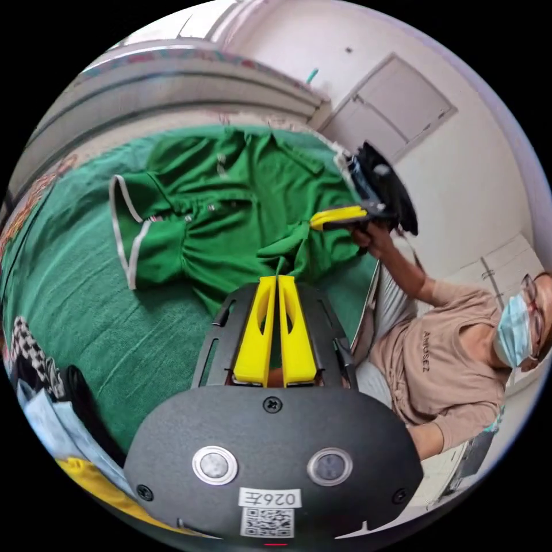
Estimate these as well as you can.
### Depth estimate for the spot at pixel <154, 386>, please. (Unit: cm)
Estimated at 16.5 cm.

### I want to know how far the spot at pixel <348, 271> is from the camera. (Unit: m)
It's about 0.460 m away.

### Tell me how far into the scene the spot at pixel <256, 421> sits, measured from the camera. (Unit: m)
Close to 0.041 m.

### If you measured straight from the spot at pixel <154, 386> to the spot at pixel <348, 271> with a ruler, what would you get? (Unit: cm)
My estimate is 52.7 cm.

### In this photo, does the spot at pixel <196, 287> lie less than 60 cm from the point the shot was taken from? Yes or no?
Yes.

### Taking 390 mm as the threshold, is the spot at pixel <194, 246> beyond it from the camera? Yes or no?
No.

